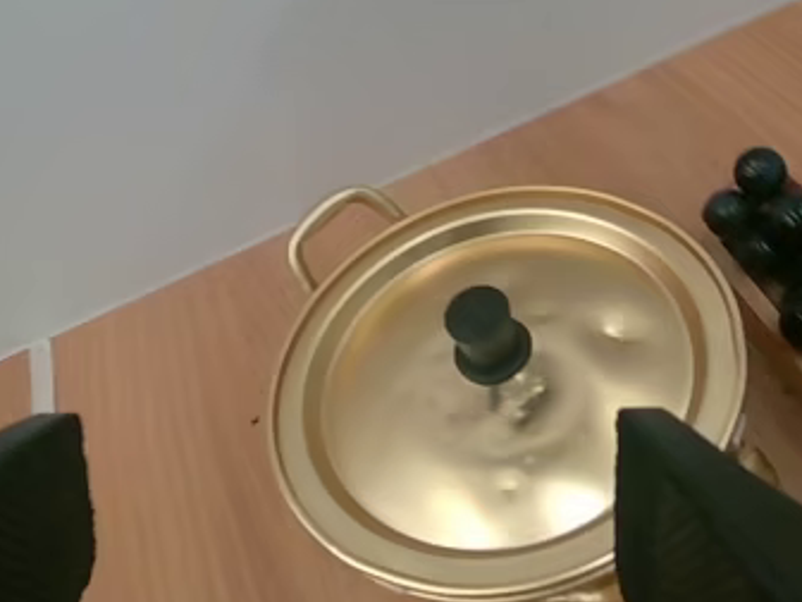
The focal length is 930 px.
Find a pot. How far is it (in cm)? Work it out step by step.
Position in the image: (504, 428)
Endpoints: (355, 565), (656, 216)
Span in the image = √((656 − 355)² + (565 − 216)²) = 461 px
Real span ≈ 15.5 cm
Depth = focal length × real span ÷ span in the image = 930 × 15.5 ÷ 461 = 31.3 cm
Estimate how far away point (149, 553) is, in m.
0.382
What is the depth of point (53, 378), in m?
0.462
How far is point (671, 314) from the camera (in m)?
0.304
